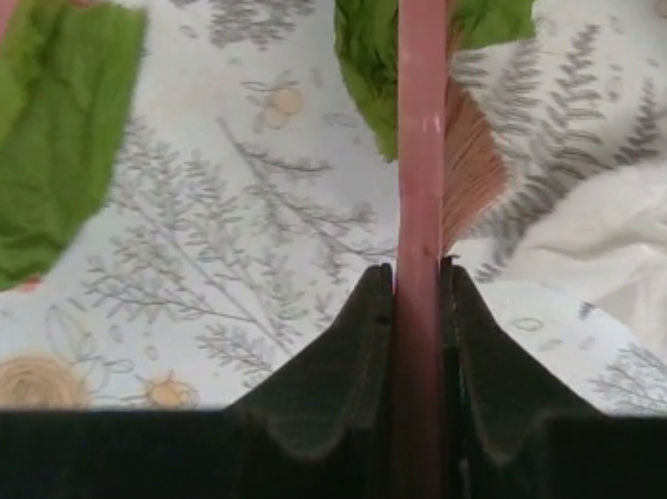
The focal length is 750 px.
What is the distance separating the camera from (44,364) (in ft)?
1.052

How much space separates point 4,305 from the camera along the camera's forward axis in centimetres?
31.2

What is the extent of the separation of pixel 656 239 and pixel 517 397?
0.202m

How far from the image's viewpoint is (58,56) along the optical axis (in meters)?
0.254

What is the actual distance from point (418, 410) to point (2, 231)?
0.205m

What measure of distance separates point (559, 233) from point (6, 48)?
19.1 centimetres

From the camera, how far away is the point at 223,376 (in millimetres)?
316

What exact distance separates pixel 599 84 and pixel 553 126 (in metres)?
0.022

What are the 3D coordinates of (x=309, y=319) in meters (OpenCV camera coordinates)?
(-0.009, 0.027, 0.303)

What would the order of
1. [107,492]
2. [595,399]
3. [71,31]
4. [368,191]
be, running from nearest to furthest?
[107,492], [71,31], [368,191], [595,399]

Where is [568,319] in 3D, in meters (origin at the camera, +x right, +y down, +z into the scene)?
(0.094, 0.028, 0.294)

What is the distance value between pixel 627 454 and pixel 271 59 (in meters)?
0.247

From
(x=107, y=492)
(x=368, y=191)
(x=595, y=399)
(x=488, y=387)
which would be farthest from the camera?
(x=595, y=399)

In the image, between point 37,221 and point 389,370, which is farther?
point 37,221

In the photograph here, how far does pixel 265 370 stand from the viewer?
1.031ft

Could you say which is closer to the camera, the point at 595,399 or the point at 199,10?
the point at 199,10

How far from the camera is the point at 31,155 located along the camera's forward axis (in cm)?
26.2

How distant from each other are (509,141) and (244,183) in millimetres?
99

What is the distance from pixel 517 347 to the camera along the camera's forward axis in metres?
0.098

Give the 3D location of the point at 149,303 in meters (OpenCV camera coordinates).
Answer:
(-0.071, 0.021, 0.306)

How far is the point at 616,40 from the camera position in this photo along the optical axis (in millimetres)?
251

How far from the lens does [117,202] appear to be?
0.954 feet

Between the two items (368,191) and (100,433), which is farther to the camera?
(368,191)
